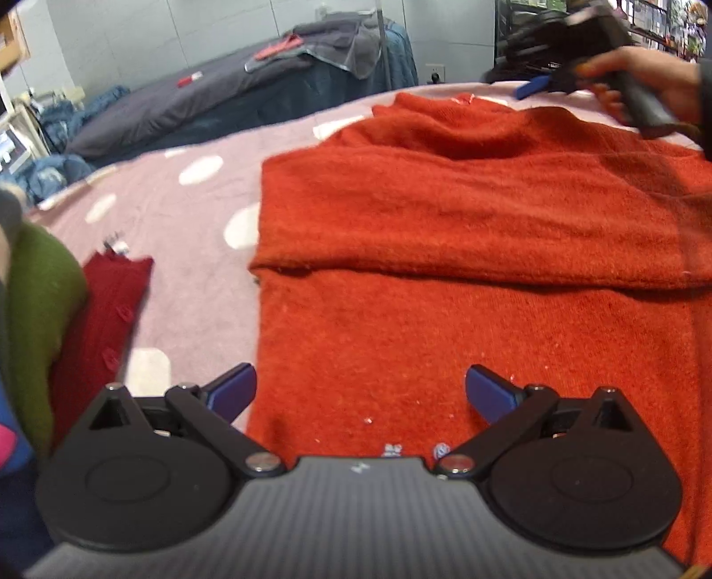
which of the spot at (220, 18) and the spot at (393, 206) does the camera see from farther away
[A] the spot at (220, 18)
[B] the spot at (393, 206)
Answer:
[A]
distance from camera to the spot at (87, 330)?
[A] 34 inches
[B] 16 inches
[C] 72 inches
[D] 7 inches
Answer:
[D]
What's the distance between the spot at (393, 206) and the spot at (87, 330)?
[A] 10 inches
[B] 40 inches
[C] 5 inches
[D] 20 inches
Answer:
[A]
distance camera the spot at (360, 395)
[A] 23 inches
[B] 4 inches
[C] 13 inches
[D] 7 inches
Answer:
[D]
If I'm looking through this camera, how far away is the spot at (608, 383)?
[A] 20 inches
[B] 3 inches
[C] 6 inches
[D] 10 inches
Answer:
[C]
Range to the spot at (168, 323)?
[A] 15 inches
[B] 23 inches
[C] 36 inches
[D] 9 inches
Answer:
[D]
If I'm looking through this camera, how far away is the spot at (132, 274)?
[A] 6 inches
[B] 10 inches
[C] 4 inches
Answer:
[B]
